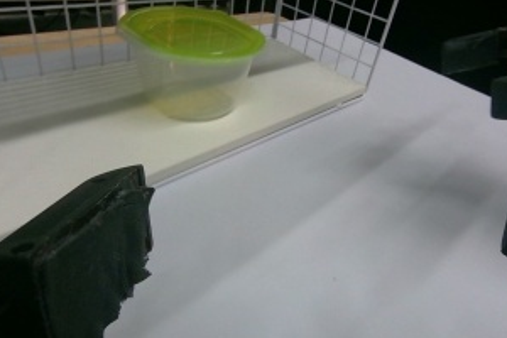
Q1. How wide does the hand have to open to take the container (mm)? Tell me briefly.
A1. About 95 mm across.

